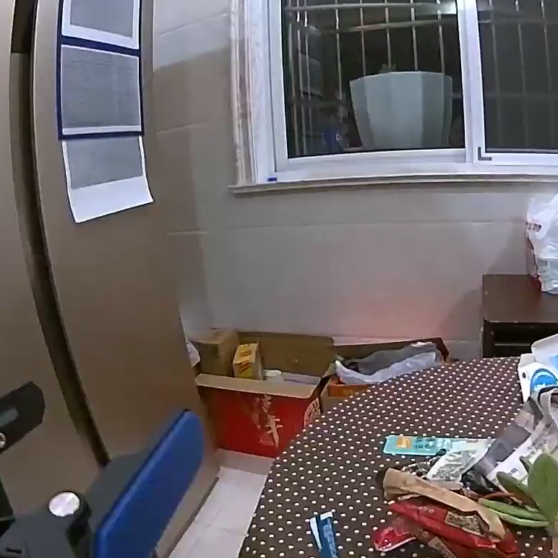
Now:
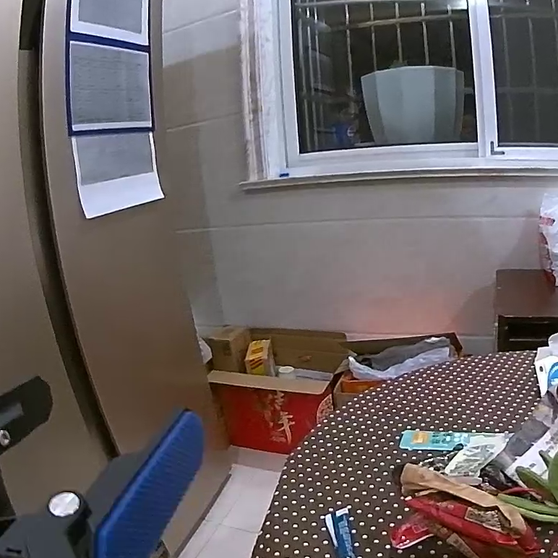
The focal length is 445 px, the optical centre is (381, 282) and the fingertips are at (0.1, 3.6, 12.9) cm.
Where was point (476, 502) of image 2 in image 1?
[457, 506]
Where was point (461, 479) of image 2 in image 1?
[442, 484]
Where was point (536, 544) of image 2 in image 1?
[516, 548]
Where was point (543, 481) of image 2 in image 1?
[523, 487]
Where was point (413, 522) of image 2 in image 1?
[395, 526]
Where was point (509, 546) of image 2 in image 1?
[489, 550]
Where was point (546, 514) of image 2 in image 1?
[526, 519]
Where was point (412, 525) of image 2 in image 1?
[394, 528]
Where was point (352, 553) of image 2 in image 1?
[336, 555]
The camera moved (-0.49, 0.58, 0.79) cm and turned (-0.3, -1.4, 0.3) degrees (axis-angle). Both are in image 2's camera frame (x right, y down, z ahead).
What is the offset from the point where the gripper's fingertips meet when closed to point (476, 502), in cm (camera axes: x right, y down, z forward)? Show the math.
In image 1: (457, 506)
Lens distortion: too large to triangulate
Estimated depth ≈ 27.9 cm
Right of the camera ≈ 6.7 cm
Down from the camera ≈ 15.3 cm
Offset = (right, down, depth) - fingertips = (6.7, 15.3, 27.9) - (0.1, 3.6, 12.9) = (6.6, 11.7, 15.0) cm
Between the fingers? no
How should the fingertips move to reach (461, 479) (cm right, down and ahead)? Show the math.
In image 1: (442, 484)
Lens distortion: too large to triangulate
Estimated depth ≈ 34.5 cm
Right of the camera ≈ 6.8 cm
Down from the camera ≈ 16.6 cm
Offset = (right, down, depth) - fingertips = (6.8, 16.6, 34.5) - (0.1, 3.6, 12.9) = (6.7, 13.0, 21.6) cm
Between the fingers? no
